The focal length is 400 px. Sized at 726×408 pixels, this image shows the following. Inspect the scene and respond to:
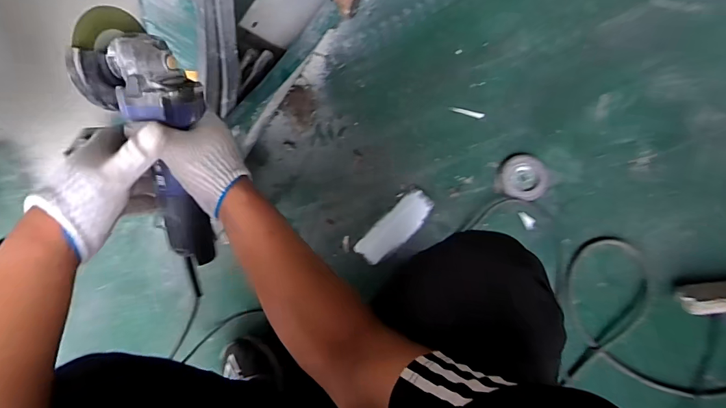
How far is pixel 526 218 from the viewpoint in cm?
81.1

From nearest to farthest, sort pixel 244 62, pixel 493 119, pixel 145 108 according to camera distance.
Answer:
pixel 145 108 < pixel 244 62 < pixel 493 119

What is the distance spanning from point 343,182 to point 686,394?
2.523 feet

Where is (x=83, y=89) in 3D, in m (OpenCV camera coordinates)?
(-0.288, -0.118, 0.409)

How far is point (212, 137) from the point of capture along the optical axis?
444 millimetres

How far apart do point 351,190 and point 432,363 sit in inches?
20.28

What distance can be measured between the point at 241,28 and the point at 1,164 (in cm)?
59.2

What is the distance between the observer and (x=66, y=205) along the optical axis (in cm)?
34.3

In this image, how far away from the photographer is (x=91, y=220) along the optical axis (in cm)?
35.9

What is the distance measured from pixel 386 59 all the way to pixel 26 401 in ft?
2.599

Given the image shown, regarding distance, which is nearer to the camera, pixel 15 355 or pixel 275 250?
pixel 15 355

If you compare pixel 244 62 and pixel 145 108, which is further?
pixel 244 62

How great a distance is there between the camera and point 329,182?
0.821 metres

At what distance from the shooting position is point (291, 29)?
0.866 meters

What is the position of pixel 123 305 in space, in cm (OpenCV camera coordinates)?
(-47.7, 20.1, 78.8)

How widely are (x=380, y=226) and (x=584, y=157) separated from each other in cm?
44.5

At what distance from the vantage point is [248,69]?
2.510 feet

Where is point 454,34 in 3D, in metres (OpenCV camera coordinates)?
(0.201, -0.374, 0.874)

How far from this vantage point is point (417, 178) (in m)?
0.826

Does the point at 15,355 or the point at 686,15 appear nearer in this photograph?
the point at 15,355

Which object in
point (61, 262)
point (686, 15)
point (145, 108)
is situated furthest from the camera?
point (686, 15)

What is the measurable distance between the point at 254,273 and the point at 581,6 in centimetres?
91.7

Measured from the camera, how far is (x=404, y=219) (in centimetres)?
81.0
